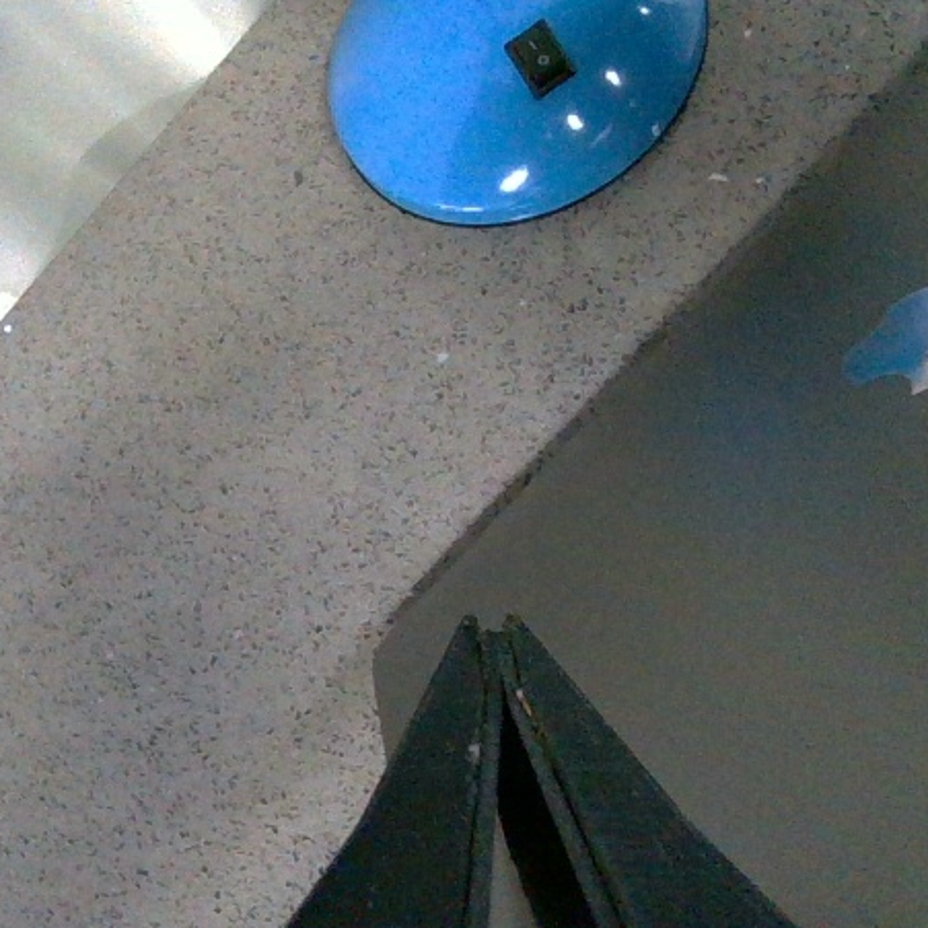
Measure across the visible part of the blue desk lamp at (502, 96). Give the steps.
Physical span ≈ 13.2 cm
Edges: (330, 96), (686, 96)
Apparent span = 686 - 330 = 356 px
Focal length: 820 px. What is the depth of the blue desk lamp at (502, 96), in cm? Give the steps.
Distance = focal length × physical span / apparent span = 820 × 13.2 / 356 = 30.4 cm
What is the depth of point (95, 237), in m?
0.362
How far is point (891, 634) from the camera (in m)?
0.214
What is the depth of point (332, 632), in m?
0.279
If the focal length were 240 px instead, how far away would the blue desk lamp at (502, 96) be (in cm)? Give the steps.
Distance = focal length × physical span / apparent span = 240 × 13.2 / 356 = 8.9 cm
